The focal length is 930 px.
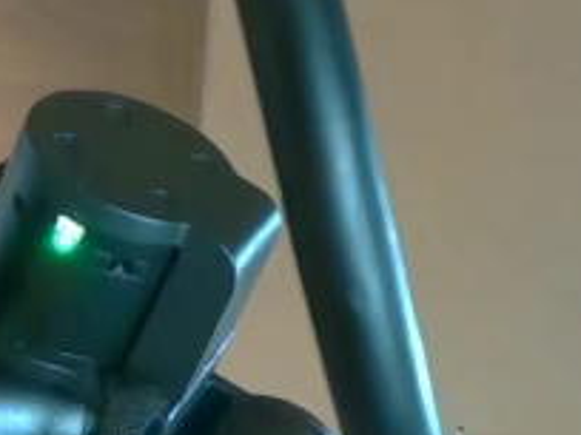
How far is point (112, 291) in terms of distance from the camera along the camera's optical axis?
0.769 ft

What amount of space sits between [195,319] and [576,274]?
67.3 centimetres

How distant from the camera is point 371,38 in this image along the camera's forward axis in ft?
2.894

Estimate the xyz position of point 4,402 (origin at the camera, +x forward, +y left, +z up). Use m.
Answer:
(0.256, 0.073, -0.048)

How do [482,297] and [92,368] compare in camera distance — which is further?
[482,297]

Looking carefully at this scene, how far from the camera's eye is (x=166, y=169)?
0.245 metres

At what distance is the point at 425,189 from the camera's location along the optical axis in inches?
34.68

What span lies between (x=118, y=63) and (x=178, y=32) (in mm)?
110

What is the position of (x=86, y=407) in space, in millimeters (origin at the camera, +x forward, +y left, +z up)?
(259, 53, -50)

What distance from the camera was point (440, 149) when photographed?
2.861ft

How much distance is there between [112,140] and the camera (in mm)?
246

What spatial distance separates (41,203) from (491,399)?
726 mm

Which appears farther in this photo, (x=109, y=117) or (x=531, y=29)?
(x=531, y=29)

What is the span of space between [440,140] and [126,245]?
674mm

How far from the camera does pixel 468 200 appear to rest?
86.9 centimetres

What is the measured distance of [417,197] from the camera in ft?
2.903

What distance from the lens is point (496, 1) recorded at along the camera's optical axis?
0.838 metres

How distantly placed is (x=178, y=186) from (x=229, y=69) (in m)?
0.712

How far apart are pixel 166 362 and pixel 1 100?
1.458 ft

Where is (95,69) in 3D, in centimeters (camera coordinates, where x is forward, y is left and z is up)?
(75.1, 14.8, 11.6)

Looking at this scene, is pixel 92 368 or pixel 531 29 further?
pixel 531 29
